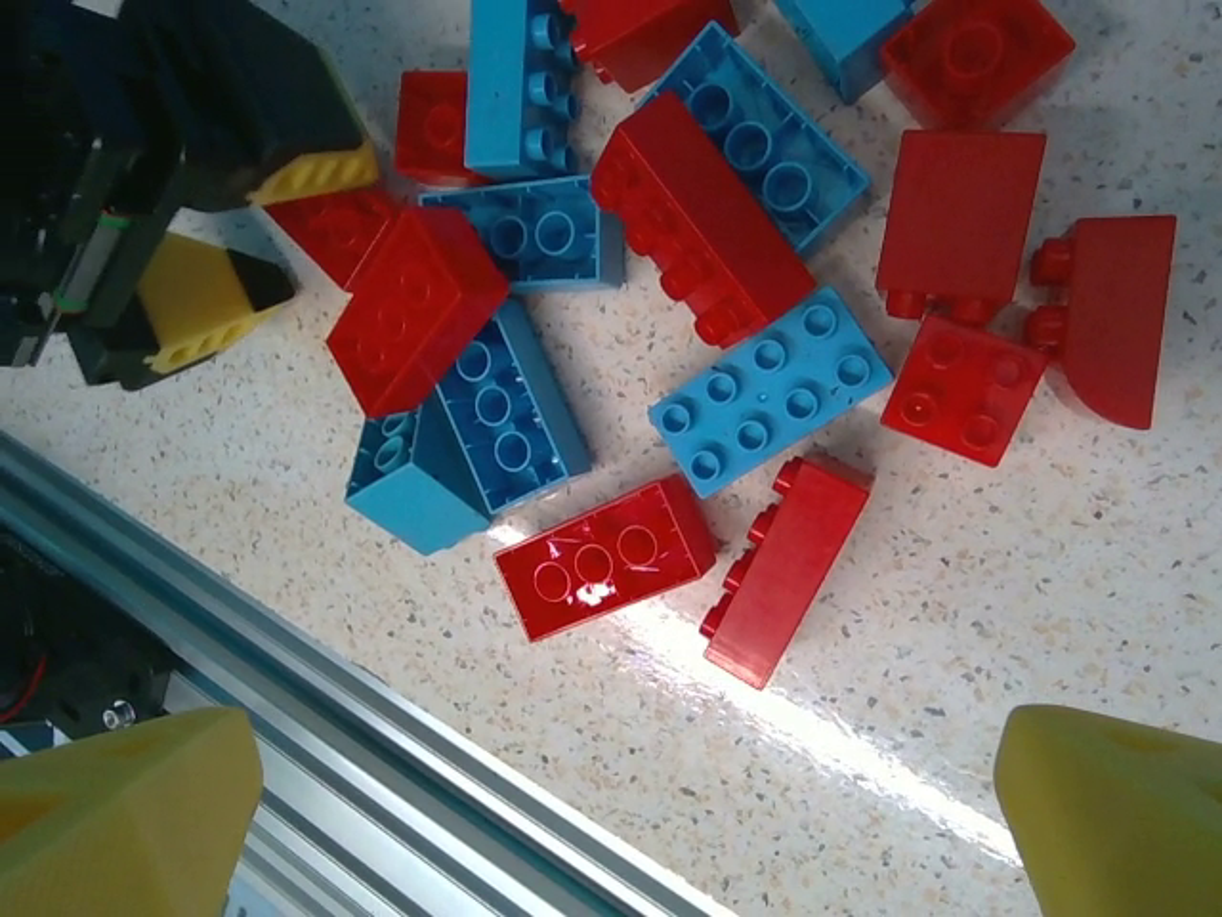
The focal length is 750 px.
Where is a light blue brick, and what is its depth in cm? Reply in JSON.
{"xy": [812, 363], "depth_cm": 20.5}
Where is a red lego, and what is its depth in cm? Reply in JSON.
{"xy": [638, 545], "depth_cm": 22.6}
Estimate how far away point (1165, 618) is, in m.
0.20
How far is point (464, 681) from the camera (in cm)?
28.1
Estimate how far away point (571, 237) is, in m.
0.23
